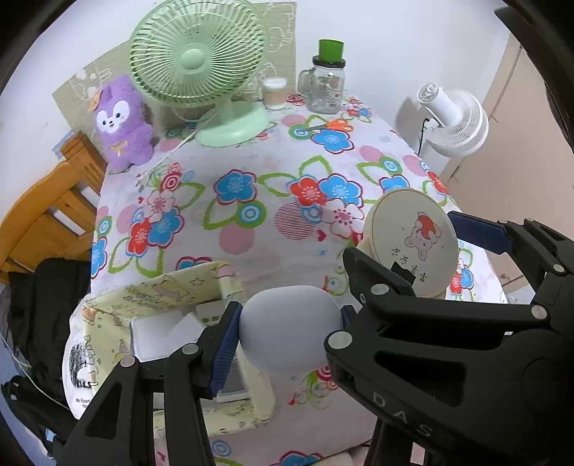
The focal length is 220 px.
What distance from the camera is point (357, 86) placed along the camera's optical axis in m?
0.532

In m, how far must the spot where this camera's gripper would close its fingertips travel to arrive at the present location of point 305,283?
0.156

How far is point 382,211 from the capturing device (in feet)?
0.411

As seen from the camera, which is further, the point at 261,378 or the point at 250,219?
the point at 250,219

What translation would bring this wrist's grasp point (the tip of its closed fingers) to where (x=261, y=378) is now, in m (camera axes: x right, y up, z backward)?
(-0.023, -0.073, -0.031)

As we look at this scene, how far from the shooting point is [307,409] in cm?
21.8

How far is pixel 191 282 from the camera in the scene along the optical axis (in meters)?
0.201

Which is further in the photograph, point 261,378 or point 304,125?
point 304,125

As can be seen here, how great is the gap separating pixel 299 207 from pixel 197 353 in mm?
289

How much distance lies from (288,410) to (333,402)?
0.056m

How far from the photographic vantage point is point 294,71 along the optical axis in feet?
1.433

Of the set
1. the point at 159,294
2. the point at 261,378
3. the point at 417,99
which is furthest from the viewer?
the point at 417,99

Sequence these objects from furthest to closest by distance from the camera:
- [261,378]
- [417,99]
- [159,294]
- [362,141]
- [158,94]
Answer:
[417,99]
[362,141]
[158,94]
[159,294]
[261,378]

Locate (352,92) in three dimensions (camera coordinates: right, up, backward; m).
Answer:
(0.201, 0.505, -0.549)

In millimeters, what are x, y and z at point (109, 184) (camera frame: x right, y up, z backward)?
(-427, 158, -378)

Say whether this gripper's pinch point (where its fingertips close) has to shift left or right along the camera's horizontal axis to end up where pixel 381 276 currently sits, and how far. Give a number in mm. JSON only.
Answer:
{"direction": "right", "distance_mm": 39}

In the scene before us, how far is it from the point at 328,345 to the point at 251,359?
5.5cm

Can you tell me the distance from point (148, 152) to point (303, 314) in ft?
1.650

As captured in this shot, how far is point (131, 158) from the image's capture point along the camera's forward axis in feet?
1.211

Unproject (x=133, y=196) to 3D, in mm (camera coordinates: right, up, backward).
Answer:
(-316, 110, -357)

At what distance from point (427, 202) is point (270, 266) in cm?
21.3

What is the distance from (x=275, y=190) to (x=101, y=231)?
363mm

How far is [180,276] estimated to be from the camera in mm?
191

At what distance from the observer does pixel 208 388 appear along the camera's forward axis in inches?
2.26

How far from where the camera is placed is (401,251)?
11.9cm

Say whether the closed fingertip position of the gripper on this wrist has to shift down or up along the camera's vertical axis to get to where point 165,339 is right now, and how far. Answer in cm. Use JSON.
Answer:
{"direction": "down", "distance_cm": 5.5}
